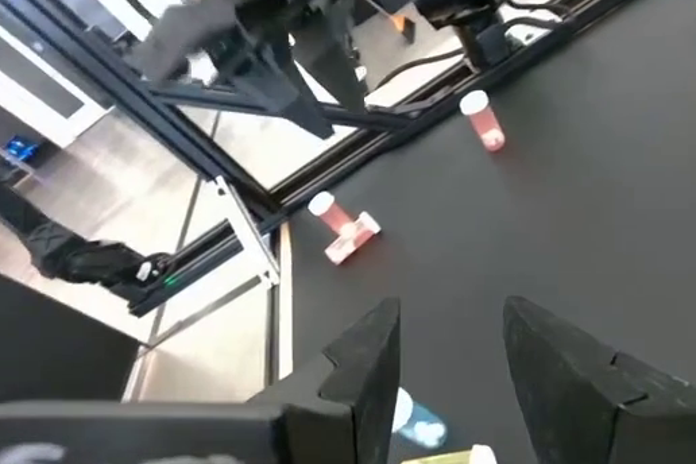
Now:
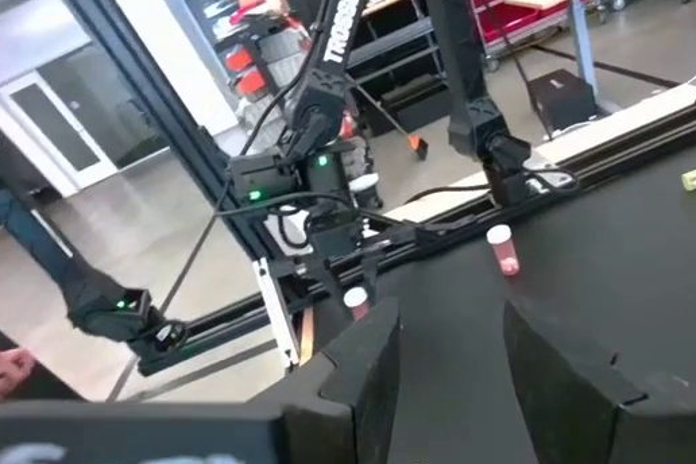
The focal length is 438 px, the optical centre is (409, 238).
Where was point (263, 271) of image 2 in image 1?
[222, 191]
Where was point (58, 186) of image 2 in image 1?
[53, 138]
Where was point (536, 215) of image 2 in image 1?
[524, 72]
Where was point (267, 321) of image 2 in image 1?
[241, 246]
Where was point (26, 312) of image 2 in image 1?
hidden
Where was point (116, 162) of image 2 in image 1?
[101, 102]
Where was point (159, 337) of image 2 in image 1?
[140, 277]
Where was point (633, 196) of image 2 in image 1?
[640, 26]
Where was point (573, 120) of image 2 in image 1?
out of view
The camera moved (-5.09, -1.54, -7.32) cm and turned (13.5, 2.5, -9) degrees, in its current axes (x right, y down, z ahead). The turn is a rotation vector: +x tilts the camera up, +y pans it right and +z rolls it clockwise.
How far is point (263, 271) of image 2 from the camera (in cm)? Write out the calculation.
Match in image 1: (222, 191)
Lens distortion: small
With the camera's turn undone = (222, 191) rotated by (-13.5, -2.5, 9) degrees = (202, 264)
Shift in x = 202 - 263 = -61 px
Pixels from centre = 202 - 409 = -207 px
Depth = (focal length × move right - pixels from centre × move ahead) / shift = (438 × (-5.09) - (-207) × (-7.32)) / (-61) = (-2229.42 - 1515.24) / (-61) = -3744.66 / (-61) = 61.4 cm
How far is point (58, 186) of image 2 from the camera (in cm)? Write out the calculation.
Match in image 1: (53, 138)
Lens distortion: small
With the camera's turn undone = (53, 138) rotated by (-13.5, -2.5, 9) degrees = (48, 186)
Shift in x = 48 - 58 = -10 px
Pixels from centre = 48 - 409 = -361 px
Depth = (focal length × move right - pixels from centre × move ahead) / shift = (438 × (-5.09) - (-361) × (-7.32)) / (-10) = (-2229.42 - 2642.52) / (-10) = -4871.94 / (-10) = 487.2 cm
